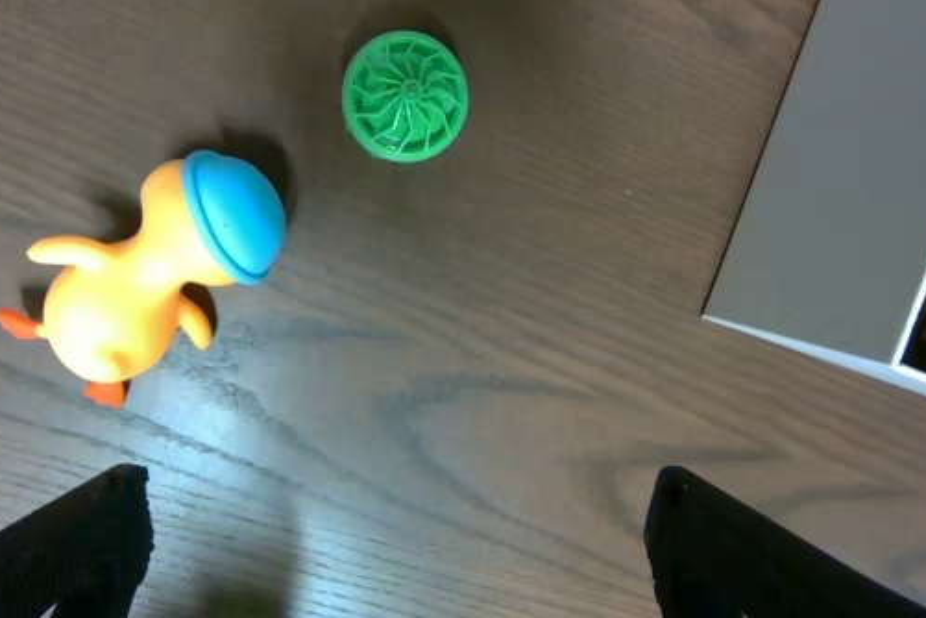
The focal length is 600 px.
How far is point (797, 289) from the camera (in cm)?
24.6
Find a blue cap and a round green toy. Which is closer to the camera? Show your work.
Blue cap: at (231, 198), depth ~ 21.6 cm
Round green toy: at (405, 93), depth ~ 23.8 cm
Depths: 21.6 < 23.8
Answer: blue cap
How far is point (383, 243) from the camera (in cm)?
27.2
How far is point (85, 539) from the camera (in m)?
0.081
